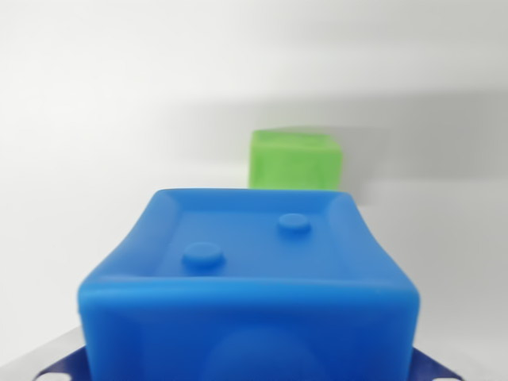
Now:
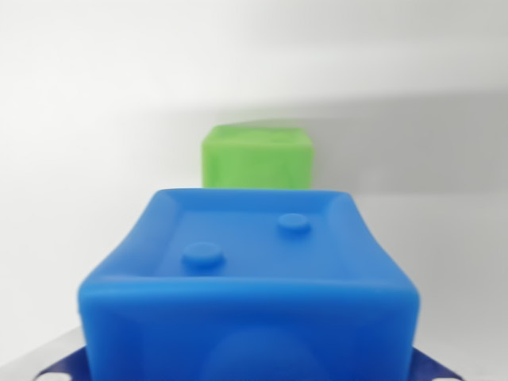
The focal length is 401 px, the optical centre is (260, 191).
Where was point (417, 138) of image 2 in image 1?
[426, 147]
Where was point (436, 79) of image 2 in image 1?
[443, 97]
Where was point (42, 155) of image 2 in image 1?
[104, 152]
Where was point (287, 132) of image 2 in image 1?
[316, 138]
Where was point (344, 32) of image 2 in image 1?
[367, 56]
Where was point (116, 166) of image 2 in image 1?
[167, 163]
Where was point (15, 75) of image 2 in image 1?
[86, 83]
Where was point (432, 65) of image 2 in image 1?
[440, 85]
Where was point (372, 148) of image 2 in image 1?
[387, 153]
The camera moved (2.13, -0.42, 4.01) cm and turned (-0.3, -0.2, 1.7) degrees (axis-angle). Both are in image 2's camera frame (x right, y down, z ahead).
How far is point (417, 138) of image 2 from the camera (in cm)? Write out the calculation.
Match in image 1: (426, 147)
Lens distortion: small
With the camera's turn undone = (426, 147) rotated by (0.3, 0.2, -1.7) degrees = (426, 140)
Shift in x = 426 − 417 = 9 px, too small to triangulate
Depth by eye ≈ 23.6 cm
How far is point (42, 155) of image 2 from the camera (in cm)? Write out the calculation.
Match in image 1: (104, 152)
Lens distortion: small
With the camera's turn undone = (104, 152) rotated by (0.3, 0.2, -1.7) degrees = (104, 155)
Shift in x = 104 − 42 = 62 px
Pixels from centre = 104 − 260 = -156 px
Depth = (focal length × move right − pixels from centre × move ahead) / shift = (401 × 2.13 − (-156) × 4.01) / 62 = (854.13 − (-625.56)) / 62 = 1479.69 / 62 = 23.9 cm
